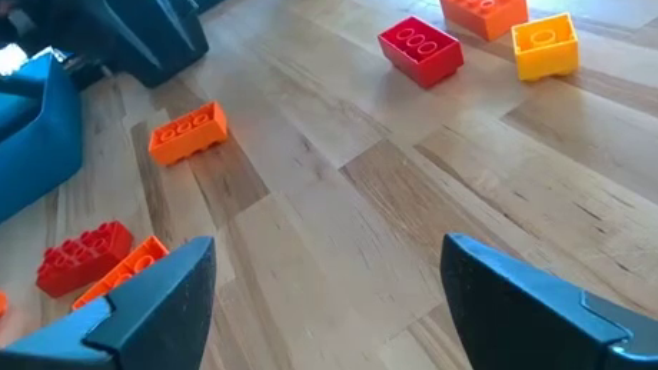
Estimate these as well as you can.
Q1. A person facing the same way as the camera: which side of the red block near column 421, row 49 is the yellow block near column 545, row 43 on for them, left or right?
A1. right

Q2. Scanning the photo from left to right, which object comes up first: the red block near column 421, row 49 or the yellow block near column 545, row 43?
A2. the red block

